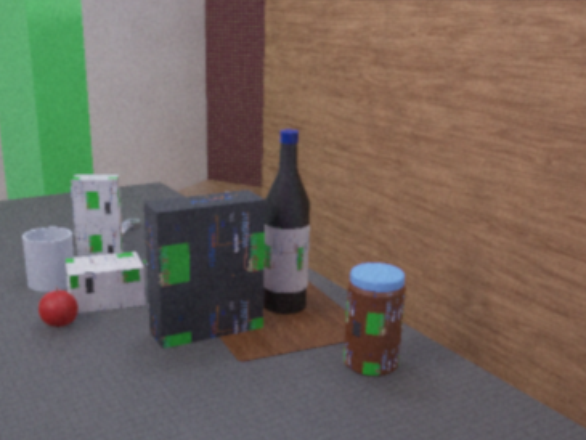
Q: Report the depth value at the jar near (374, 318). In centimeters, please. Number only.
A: 92.3
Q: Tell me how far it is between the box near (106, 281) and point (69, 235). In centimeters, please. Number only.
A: 15.1
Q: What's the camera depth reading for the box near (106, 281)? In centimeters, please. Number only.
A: 112.2
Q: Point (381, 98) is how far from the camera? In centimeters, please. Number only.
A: 164.7
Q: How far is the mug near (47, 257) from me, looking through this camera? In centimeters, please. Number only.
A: 118.3
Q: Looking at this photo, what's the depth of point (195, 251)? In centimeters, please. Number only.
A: 98.9
